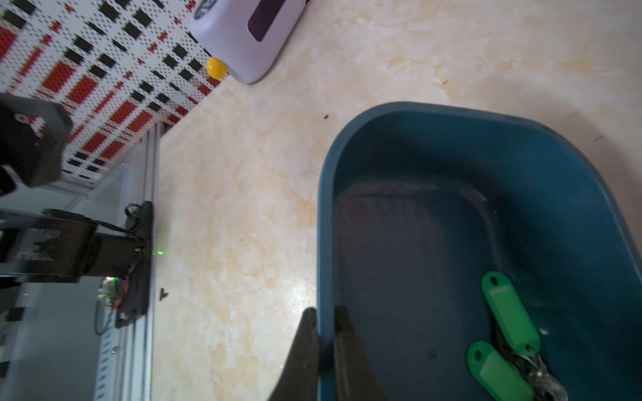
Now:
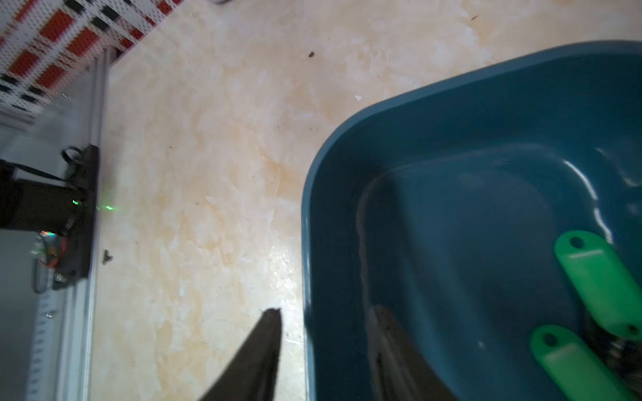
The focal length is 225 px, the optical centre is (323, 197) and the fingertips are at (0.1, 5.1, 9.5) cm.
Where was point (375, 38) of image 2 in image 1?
[373, 102]
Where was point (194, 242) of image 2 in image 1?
[241, 272]
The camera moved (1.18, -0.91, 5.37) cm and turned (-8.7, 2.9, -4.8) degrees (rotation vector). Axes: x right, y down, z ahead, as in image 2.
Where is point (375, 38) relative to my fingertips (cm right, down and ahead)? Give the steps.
Match in image 1: (373, 102)
Lens distortion: small, but non-square pixels can throw off triangulation
Estimated depth ≈ 20.6 cm
Right of the camera ≈ 4.7 cm
Down from the camera ≈ -13.6 cm
From the fingertips = (right, down, depth) − fingertips = (4.7, -13.6, 20.6) − (0.1, 5.1, 9.5) = (4.6, -18.7, 11.1) cm
Would closing now pinch that exact spot? no
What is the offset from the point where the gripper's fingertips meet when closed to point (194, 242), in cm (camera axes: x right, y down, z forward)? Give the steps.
Match in image 1: (241, 272)
Lens distortion: small
With the camera's turn undone = (241, 272) rotated by (8.7, -2.9, 4.8) degrees = (227, 229)
Parallax in x = 227 − 194 = 33 px
Pixels from centre = 227 − 323 = -96 px
Depth = (focal length × move right − pixels from centre × move ahead) ÷ parallax = (225 × 1.18 − (-96) × 5.37) ÷ 33 = (265.5 − (-515.52)) ÷ 33 = 781.02 ÷ 33 = 23.7 cm
Right of the camera ≈ -13.6 cm
Down from the camera ≈ 4.4 cm
From the fingertips = (right, down, depth) − fingertips = (-13.6, 4.4, 23.7) − (0.1, 5.1, 9.5) = (-13.7, -0.7, 14.2) cm
Would closing now pinch that exact spot? no
